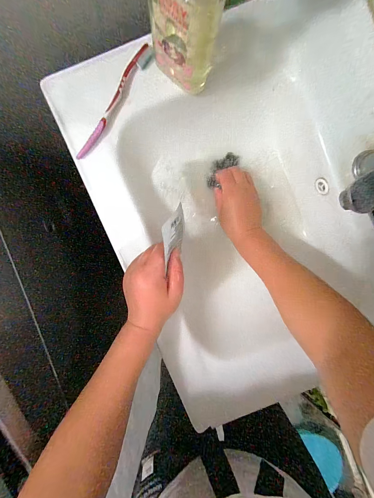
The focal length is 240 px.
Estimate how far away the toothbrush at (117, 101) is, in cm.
34.6
